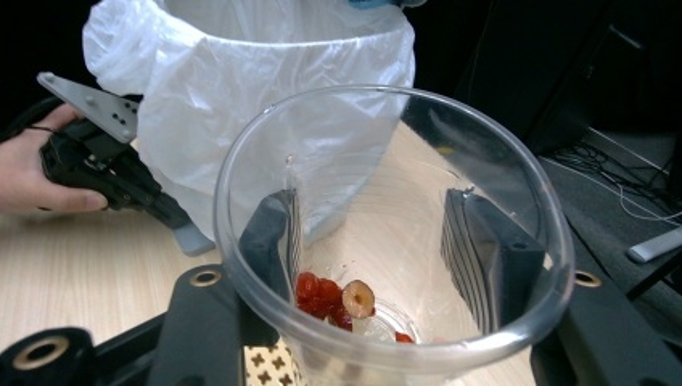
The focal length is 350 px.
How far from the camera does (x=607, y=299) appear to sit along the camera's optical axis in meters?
0.064

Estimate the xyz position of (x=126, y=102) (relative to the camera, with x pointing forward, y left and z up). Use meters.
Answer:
(0.299, 0.184, 0.078)

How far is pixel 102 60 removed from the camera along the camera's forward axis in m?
0.259

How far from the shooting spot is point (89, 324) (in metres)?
0.306

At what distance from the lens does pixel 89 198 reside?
31.7cm

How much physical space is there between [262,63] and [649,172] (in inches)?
90.94

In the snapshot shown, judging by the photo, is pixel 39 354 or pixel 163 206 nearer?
pixel 39 354

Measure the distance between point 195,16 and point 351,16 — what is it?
151 mm

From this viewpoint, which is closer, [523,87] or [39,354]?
[39,354]

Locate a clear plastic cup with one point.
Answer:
[394, 232]

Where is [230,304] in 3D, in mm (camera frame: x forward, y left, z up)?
(64, 20, -20)

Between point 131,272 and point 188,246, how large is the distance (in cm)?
5.8

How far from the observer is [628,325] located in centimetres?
5.7

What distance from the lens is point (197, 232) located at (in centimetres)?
38.4

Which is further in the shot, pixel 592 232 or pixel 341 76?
pixel 592 232

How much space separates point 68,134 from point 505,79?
1.616m

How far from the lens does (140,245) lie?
374 mm

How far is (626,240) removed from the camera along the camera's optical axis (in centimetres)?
147.1
